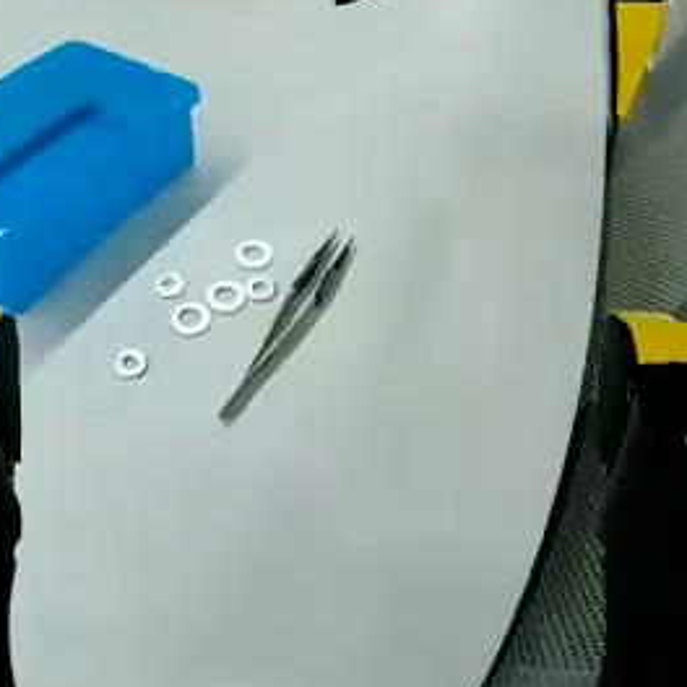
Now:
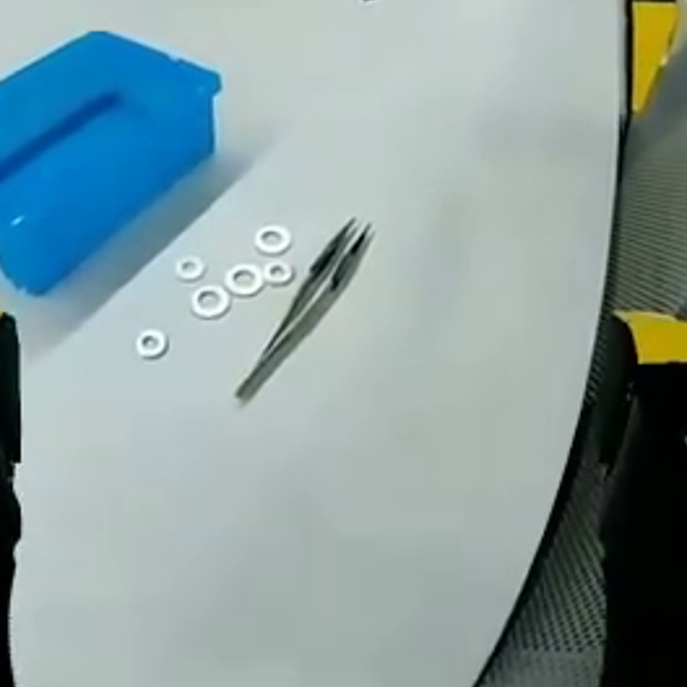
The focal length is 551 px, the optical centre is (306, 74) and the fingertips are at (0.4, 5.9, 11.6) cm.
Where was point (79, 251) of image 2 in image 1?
[59, 265]
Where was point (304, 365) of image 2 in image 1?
[289, 381]
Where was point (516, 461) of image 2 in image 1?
[507, 467]
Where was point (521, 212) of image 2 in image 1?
[506, 220]
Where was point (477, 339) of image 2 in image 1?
[463, 352]
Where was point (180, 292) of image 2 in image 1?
[161, 310]
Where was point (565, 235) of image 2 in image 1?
[552, 242]
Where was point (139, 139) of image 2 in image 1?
[117, 150]
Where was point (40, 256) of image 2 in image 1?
[19, 272]
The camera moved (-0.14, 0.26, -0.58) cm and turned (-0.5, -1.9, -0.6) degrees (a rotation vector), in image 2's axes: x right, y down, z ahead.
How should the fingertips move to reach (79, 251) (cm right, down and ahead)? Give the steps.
Same point in image 1: (59, 265)
Lens distortion: too large to triangulate
Estimated depth ≈ 25.6 cm
Right of the camera ≈ -11.7 cm
Down from the camera ≈ 9.1 cm
Offset = (right, down, depth) - fingertips = (-11.7, 9.1, 25.6) - (0.4, 5.9, 11.6) = (-12.1, 3.2, 14.0) cm
Between the fingers? no
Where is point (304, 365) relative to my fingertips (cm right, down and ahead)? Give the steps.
Same point in image 1: (289, 381)
Lens distortion: too large to triangulate
Estimated depth ≈ 21.9 cm
Right of the camera ≈ -0.1 cm
Down from the camera ≈ 12.9 cm
Offset = (right, down, depth) - fingertips = (-0.1, 12.9, 21.9) - (0.4, 5.9, 11.6) = (-0.5, 7.0, 10.3) cm
Between the fingers? no
